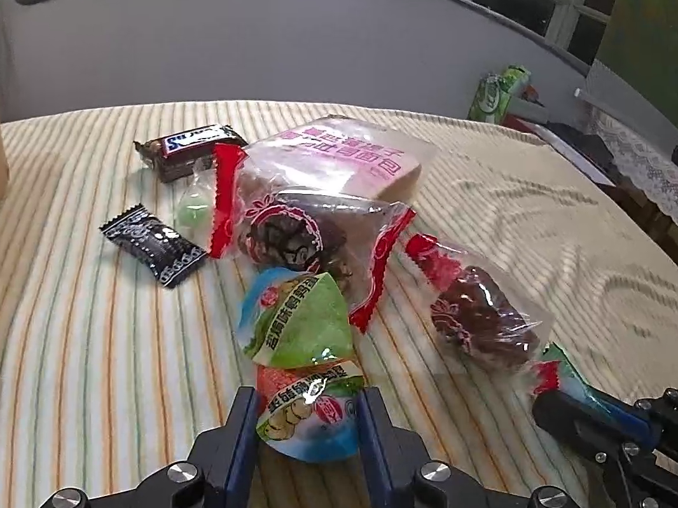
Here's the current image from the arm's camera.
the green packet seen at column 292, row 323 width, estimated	37 millimeters.
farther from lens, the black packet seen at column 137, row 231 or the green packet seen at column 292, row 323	The black packet.
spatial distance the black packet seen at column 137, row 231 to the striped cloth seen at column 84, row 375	72 millimeters.
